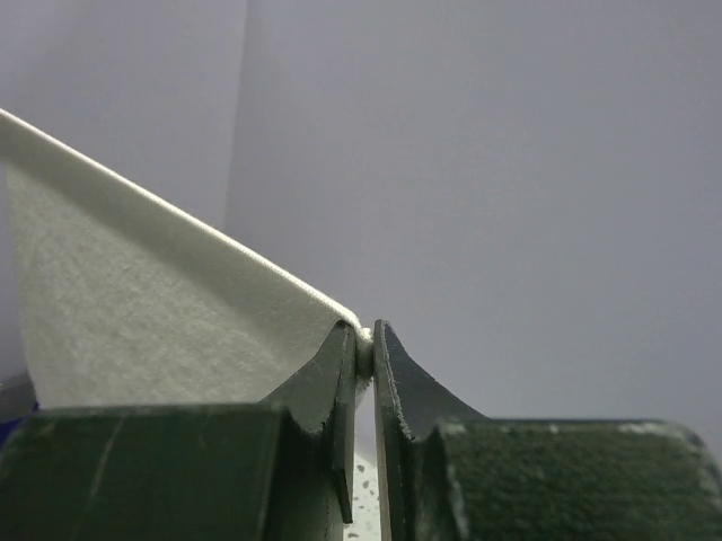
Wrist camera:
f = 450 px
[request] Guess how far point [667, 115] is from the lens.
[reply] 56.7 cm
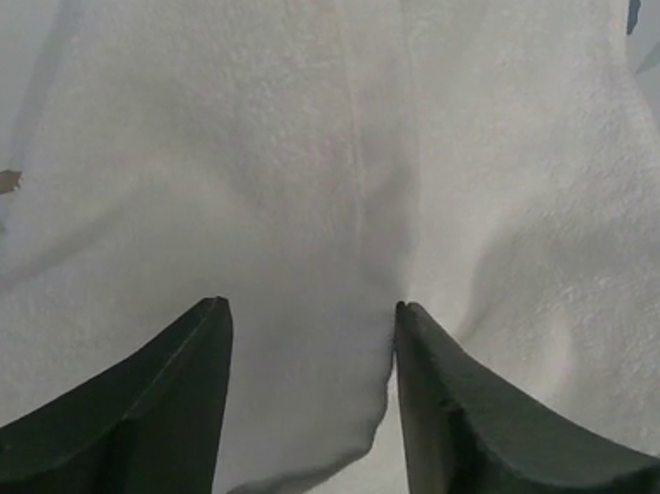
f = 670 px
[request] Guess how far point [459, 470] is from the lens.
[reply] 6.3 cm
